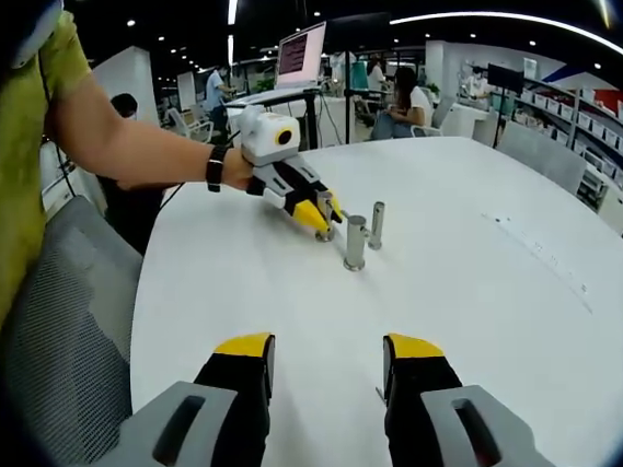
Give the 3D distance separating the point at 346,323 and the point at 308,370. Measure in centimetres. 6.1 cm
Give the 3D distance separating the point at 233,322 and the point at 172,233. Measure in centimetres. 23.6 cm
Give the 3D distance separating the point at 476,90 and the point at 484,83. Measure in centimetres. 25.5 cm
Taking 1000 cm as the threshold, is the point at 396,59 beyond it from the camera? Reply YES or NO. NO
